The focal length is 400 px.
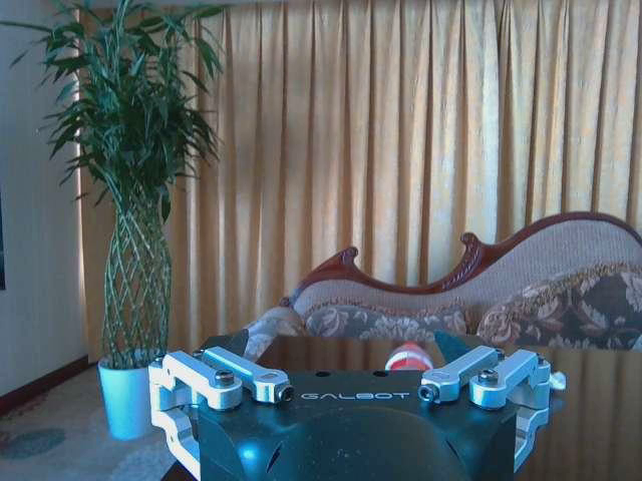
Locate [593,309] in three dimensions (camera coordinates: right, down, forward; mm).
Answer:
(1061, 253, 1532)

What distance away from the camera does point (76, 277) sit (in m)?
2.579

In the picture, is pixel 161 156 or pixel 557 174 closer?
pixel 161 156

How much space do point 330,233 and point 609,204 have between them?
165.0cm

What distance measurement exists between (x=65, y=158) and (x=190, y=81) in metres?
0.923

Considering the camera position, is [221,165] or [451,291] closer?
[451,291]

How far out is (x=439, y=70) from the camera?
232.6 cm

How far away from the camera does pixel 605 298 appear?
60.20 inches

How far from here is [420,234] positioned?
2.411 metres

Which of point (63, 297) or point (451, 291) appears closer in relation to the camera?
point (451, 291)

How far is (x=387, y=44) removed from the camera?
2.359 m

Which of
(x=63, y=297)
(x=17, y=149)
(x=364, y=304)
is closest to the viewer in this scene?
(x=364, y=304)

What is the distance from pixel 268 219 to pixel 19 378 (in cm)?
164.4

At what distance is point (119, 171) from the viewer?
179.1 cm

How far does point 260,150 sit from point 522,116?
1585 mm

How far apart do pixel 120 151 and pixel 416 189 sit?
1.593 meters

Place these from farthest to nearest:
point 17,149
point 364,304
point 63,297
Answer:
point 63,297 > point 17,149 > point 364,304

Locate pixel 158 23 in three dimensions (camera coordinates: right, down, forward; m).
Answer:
(-0.783, -1.062, 1.879)

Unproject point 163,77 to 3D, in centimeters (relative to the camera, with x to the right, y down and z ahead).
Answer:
(-75.6, -79.4, 186.3)

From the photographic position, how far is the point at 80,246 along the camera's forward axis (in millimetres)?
2603

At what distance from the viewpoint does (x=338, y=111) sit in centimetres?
241.3

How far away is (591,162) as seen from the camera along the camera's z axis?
2300mm

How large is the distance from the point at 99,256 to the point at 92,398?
89.8 centimetres
